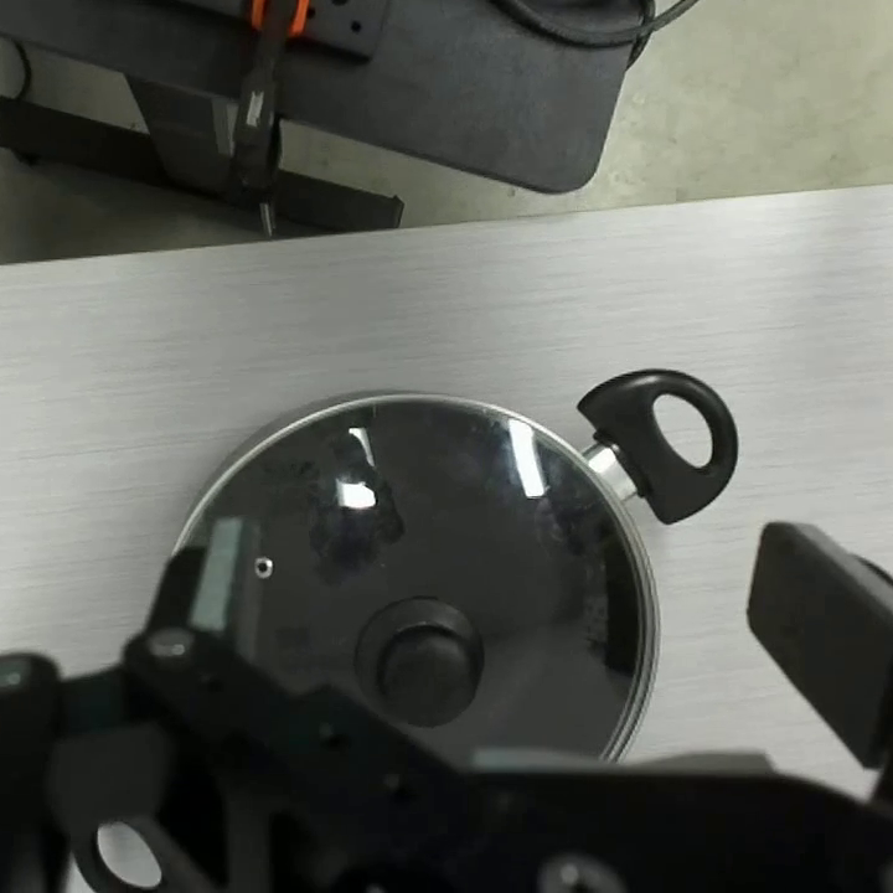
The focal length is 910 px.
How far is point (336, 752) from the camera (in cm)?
9.0
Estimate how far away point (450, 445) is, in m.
0.448
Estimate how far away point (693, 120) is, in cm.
135.2
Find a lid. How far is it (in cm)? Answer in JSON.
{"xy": [491, 566], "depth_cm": 46.4}
